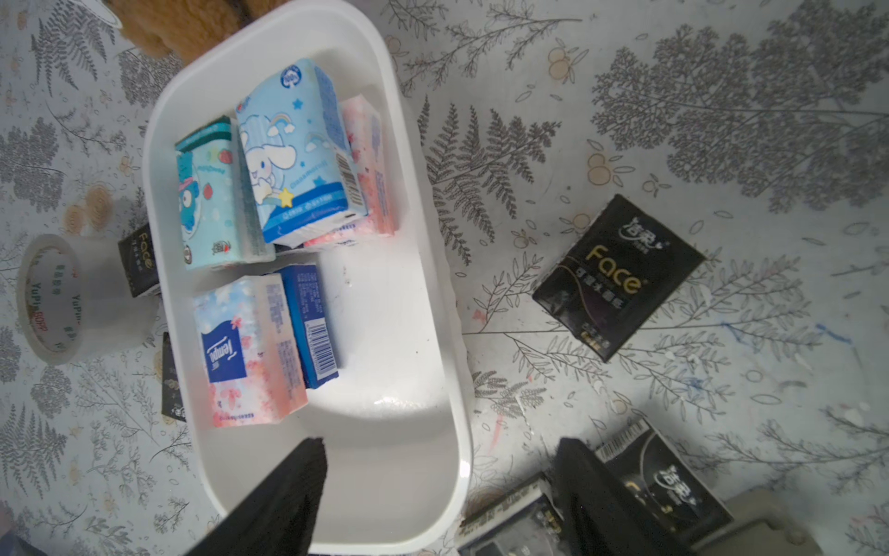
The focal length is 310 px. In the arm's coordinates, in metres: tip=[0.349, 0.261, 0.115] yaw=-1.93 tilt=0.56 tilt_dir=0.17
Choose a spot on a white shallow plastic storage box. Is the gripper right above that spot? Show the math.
White shallow plastic storage box: at (387, 415)
Where the gripper would land: (468, 410)
Error right in the picture ≈ -0.070 m
Error up in the picture ≈ -0.034 m
Picture right, in the arm's axes = (cos(yaw), sin(yaw)) = (cos(-1.93), sin(-1.93)) = (-0.352, -0.936)
Picture up, in the arm's axes = (-sin(yaw), cos(yaw)) = (0.936, -0.352)
Move = error right × picture right + error up × picture up = -0.070 × (-0.352, -0.936) + (-0.034) × (0.936, -0.352) = (-0.007, 0.077) m
Goal = tip + move = (0.349, 0.261) + (-0.007, 0.077) = (0.342, 0.338) m
Distance to move = √((-0.007)² + 0.077²) = 0.077 m
Lined up (within 0.02 m)? 0.077 ≥ 0.02, so no
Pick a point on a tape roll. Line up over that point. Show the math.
Tape roll: at (81, 317)
Where the gripper would land: (468, 410)
Error right in the picture ≈ -0.304 m
Error up in the picture ≈ 0.024 m
Picture right, in the arm's axes = (cos(yaw), sin(yaw)) = (cos(-1.93), sin(-1.93)) = (-0.352, -0.936)
Picture up, in the arm's axes = (-sin(yaw), cos(yaw)) = (0.936, -0.352)
Move = error right × picture right + error up × picture up = -0.304 × (-0.352, -0.936) + 0.024 × (0.936, -0.352) = (0.129, 0.276) m
Goal = tip + move = (0.349, 0.261) + (0.129, 0.276) = (0.478, 0.537) m
Distance to move = √(0.129² + 0.276²) = 0.305 m
Lined up before the move (within 0.02 m)? 0.305 ≥ 0.02, so no
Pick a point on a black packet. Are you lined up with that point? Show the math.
Black packet: at (631, 261)
Where the gripper would land: (468, 410)
Error right in the picture ≈ 0.069 m
Error up in the picture ≈ 0.059 m
Picture right, in the arm's axes = (cos(yaw), sin(yaw)) = (cos(-1.93), sin(-1.93)) = (-0.352, -0.936)
Picture up, in the arm's axes = (-sin(yaw), cos(yaw)) = (0.936, -0.352)
Move = error right × picture right + error up × picture up = 0.069 × (-0.352, -0.936) + 0.059 × (0.936, -0.352) = (0.031, -0.085) m
Goal = tip + move = (0.349, 0.261) + (0.031, -0.085) = (0.380, 0.176) m
Distance to move = √(0.031² + (-0.085)²) = 0.090 m
Lined up (within 0.02 m)? 0.090 ≥ 0.02, so no
